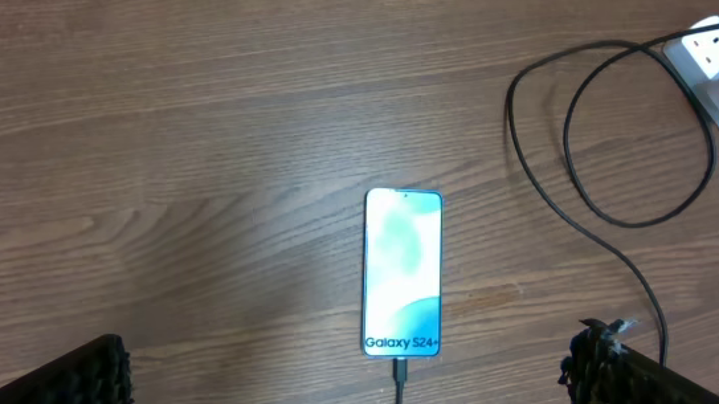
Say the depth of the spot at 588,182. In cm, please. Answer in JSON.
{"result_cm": 46.9}
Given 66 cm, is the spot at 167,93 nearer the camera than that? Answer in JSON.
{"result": true}
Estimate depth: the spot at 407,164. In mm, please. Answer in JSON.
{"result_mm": 433}
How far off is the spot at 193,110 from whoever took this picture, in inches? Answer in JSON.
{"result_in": 15.7}
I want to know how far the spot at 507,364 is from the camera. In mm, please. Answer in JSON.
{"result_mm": 434}
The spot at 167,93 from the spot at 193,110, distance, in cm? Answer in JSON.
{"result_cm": 2.9}
